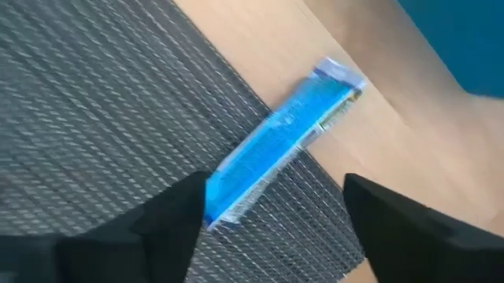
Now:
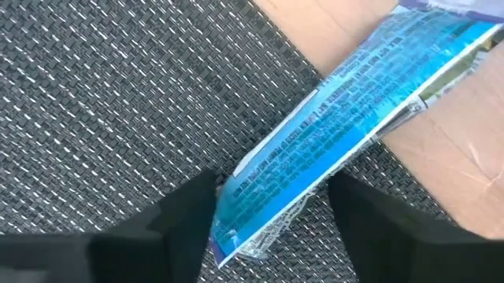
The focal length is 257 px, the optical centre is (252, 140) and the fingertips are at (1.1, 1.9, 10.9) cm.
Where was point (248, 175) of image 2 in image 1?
[227, 170]
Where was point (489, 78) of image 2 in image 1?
[361, 115]
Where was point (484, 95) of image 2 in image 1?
[361, 124]
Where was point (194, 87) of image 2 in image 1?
[192, 115]
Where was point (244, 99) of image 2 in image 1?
[224, 123]
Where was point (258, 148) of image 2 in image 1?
[233, 154]
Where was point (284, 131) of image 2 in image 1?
[249, 144]
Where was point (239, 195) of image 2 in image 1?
[222, 182]
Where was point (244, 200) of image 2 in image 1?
[225, 186]
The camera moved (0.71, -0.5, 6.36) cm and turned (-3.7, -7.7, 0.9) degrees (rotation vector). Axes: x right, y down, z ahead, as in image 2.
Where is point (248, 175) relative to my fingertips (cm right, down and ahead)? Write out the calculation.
Match in image 1: (227, 170)
Lens distortion: small
With the camera's turn undone = (227, 170) rotated by (3.7, 7.7, -0.9) degrees = (262, 153)
Parallax in y = 153 - 175 = -22 px
Pixels from centre = 153 - 140 = 13 px
Depth = (focal length × move down - pixels from centre × move ahead) / parallax = (257 × (-0.5) - 13 × 6.36) / (-22) = (-128.5 - 82.68) / (-22) = -211.18 / (-22) = 9.6 cm
Right of the camera = (x - centre x) × depth / focal length = (248 - 252) × 9.6 / 257 = -0.1 cm
Down from the camera = (y - centre y) × depth / focal length = (175 - 140) × 9.6 / 257 = 1.3 cm
From the fingertips = (right, down, depth) - fingertips = (-0.1, 1.3, 9.6) - (1.1, 1.9, 10.9) = (-1.2, -0.6, -1.3) cm
Between the fingers? yes
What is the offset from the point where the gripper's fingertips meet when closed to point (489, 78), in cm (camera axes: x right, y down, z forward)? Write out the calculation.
Match in image 1: (361, 115)
Lens distortion: small
With the camera's turn undone = (361, 115) rotated by (3.7, 7.7, -0.9) degrees = (405, 94)
Parallax in x = 405 - 489 = -84 px
Pixels from centre = 405 - 252 = 153 px
Depth = (focal length × move right - pixels from centre × move ahead) / parallax = (257 × 0.71 - 153 × 6.36) / (-84) = (182.47 - 973.08) / (-84) = -790.61 / (-84) = 9.4 cm
Right of the camera = (x - centre x) × depth / focal length = (489 - 252) × 9.4 / 257 = 8.7 cm
Down from the camera = (y - centre y) × depth / focal length = (78 - 140) × 9.4 / 257 = -2.3 cm
From the fingertips = (right, down, depth) - fingertips = (8.7, -2.3, 9.4) - (1.1, 1.9, 10.9) = (7.6, -4.2, -1.5) cm
Between the fingers? no
